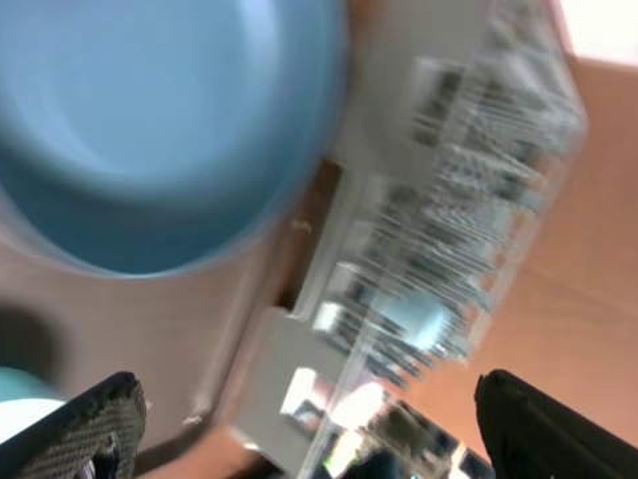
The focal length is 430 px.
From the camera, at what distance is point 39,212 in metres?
0.190

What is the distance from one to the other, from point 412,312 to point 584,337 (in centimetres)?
53.5

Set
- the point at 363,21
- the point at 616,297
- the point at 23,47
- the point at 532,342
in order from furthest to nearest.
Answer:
the point at 532,342 > the point at 616,297 > the point at 363,21 > the point at 23,47

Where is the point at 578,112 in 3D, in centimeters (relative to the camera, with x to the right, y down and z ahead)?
(38.5, -18.8, 64.6)

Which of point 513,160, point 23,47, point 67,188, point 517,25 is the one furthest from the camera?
point 513,160

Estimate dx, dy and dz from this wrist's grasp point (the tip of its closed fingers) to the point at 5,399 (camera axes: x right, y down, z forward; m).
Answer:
(-0.148, 0.043, 0.107)

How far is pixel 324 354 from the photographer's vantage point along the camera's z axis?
1.283 ft

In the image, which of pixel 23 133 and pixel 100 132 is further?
pixel 100 132

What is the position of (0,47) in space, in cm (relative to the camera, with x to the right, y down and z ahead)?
(-13.3, -8.0, 17.5)

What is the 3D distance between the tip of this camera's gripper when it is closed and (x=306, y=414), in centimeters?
35.1

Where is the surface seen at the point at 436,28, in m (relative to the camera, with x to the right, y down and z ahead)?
(0.090, -0.161, 0.332)

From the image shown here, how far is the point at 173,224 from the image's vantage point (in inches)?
10.39

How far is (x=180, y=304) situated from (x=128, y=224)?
0.100 metres

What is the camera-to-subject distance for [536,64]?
46.4 centimetres

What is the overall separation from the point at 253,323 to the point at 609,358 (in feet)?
2.449

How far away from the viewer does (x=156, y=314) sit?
1.021 ft

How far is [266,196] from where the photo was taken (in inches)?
11.27

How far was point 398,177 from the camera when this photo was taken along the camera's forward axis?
13.70 inches

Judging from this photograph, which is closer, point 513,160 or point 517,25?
point 517,25

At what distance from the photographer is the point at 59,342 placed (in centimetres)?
26.0

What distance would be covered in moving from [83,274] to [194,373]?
157mm

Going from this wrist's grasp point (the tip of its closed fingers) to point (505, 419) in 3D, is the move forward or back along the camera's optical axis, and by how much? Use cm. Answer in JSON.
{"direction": "back", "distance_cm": 1.7}

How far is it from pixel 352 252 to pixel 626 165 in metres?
0.692

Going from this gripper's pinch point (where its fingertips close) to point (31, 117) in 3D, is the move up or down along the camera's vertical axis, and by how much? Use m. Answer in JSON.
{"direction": "up", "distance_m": 0.091}

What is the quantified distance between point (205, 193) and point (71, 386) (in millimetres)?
157

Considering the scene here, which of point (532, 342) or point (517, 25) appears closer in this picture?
point (517, 25)

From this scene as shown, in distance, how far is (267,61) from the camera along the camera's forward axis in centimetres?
26.8
